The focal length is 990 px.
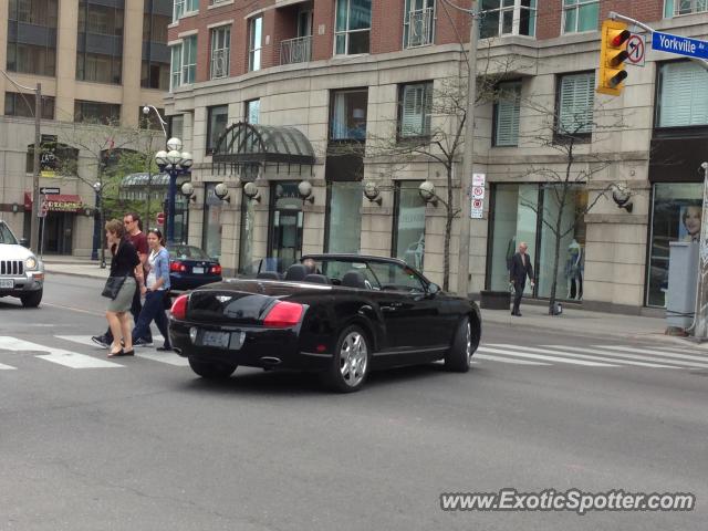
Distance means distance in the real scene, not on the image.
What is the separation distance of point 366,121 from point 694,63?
11.7 metres

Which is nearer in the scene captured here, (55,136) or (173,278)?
(173,278)

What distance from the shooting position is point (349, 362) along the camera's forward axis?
10.4 meters

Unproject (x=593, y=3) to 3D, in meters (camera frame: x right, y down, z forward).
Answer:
(6.70, -7.32, 27.69)

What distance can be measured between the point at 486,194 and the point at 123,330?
19.2m

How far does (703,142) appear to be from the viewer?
24734mm

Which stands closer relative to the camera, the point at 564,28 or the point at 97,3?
the point at 564,28

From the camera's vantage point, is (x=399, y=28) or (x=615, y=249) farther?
(x=399, y=28)

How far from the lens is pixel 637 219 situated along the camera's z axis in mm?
26172

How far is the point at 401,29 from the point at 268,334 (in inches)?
951

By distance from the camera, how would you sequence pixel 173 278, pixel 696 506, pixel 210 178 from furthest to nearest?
1. pixel 210 178
2. pixel 173 278
3. pixel 696 506

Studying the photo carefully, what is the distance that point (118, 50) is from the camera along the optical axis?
65.5 meters

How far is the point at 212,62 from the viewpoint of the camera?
42.5 m

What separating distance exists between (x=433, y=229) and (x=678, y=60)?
922 centimetres

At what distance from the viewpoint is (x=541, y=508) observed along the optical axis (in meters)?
6.22

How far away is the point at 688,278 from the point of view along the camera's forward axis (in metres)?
20.5

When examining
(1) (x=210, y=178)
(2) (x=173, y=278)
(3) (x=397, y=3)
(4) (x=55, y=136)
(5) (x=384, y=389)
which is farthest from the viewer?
(4) (x=55, y=136)

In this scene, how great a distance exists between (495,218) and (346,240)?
6283 millimetres

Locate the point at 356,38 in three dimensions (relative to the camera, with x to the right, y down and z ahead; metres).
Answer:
(0.10, -7.87, 34.28)

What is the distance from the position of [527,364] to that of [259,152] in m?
22.2

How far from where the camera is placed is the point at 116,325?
1279cm

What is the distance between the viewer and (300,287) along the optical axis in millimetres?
10516

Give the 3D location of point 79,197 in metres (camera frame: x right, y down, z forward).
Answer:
(-17.48, -4.33, 62.94)
